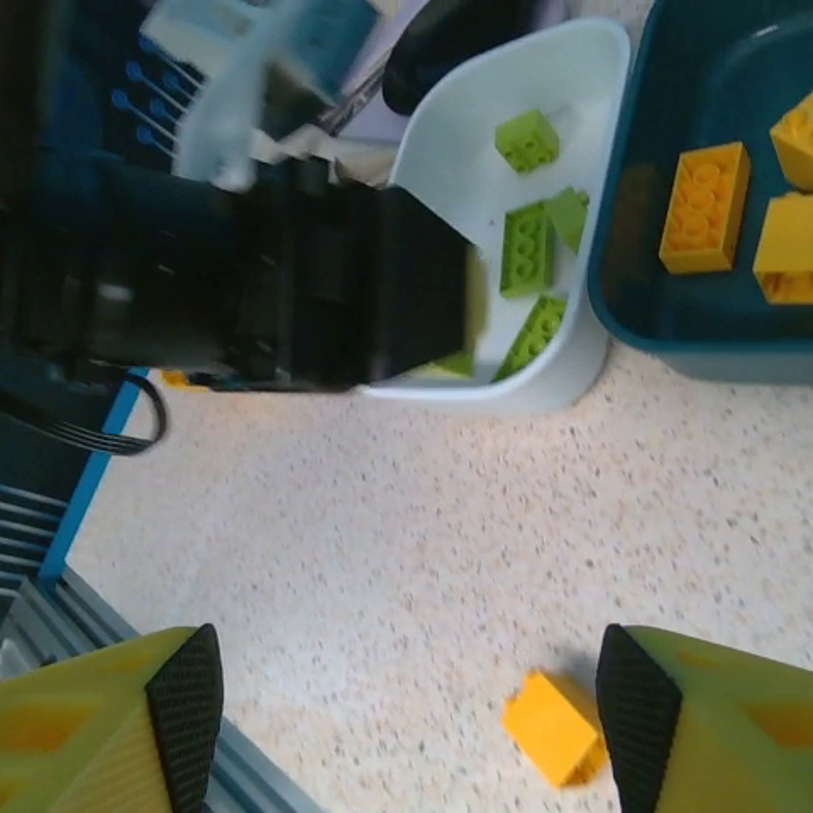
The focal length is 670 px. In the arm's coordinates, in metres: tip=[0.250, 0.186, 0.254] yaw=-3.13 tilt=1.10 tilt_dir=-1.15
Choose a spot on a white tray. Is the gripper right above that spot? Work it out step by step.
White tray: at (568, 68)
Spot straight below the gripper: (786, 729)
Offset right in the image ≈ -0.019 m
Offset up in the image ≈ 0.378 m
Image right, in the arm's axes = (cos(yaw), sin(yaw)) = (cos(-3.13), sin(-3.13)) = (-1.000, -0.012)
Image up, in the arm's axes = (-sin(yaw), cos(yaw)) = (0.012, -1.000)
Move = offset right * image right + offset up * image up = -0.019 * (-1.000, -0.012) + 0.378 * (0.012, -1.000) = (0.024, -0.378) m
Target = tip + move = (0.250, 0.186) + (0.024, -0.378) = (0.274, -0.192) m
Length of the move = sqrt(0.024^2 + (-0.378)^2) = 0.379 m
Lined up (within 0.02 m)? 0.379 >= 0.02, so no
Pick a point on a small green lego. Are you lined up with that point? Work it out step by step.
Small green lego: at (525, 139)
Spot straight below the gripper: (786, 729)
Offset right in the image ≈ -0.059 m
Offset up in the image ≈ 0.355 m
Image right, in the arm's axes = (cos(yaw), sin(yaw)) = (cos(-3.13), sin(-3.13)) = (-1.000, -0.012)
Image up, in the arm's axes = (-sin(yaw), cos(yaw)) = (0.012, -1.000)
Move = offset right * image right + offset up * image up = -0.059 * (-1.000, -0.012) + 0.355 * (0.012, -1.000) = (0.063, -0.354) m
Target = tip + move = (0.250, 0.186) + (0.063, -0.354) = (0.313, -0.168) m
Length of the move = sqrt(0.063^2 + (-0.354)^2) = 0.360 m
Lined up (within 0.02 m)? 0.360 >= 0.02, so no
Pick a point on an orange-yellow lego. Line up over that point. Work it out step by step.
Orange-yellow lego: at (703, 224)
Spot straight below the gripper: (786, 729)
Offset right in the image ≈ 0.027 m, after correcting for the viewing angle (in raw pixels, the point is left of the landing spot)
Offset up in the image ≈ 0.234 m
Image right, in the arm's axes = (cos(yaw), sin(yaw)) = (cos(-3.13), sin(-3.13)) = (-1.000, -0.012)
Image up, in the arm's axes = (-sin(yaw), cos(yaw)) = (0.012, -1.000)
Move = offset right * image right + offset up * image up = 0.027 * (-1.000, -0.012) + 0.234 * (0.012, -1.000) = (-0.024, -0.234) m
Target = tip + move = (0.250, 0.186) + (-0.024, -0.234) = (0.226, -0.048) m
Length of the move = sqrt((-0.024)^2 + (-0.234)^2) = 0.235 m
Already lined up (within 0.02 m)? 0.235 >= 0.02, so no
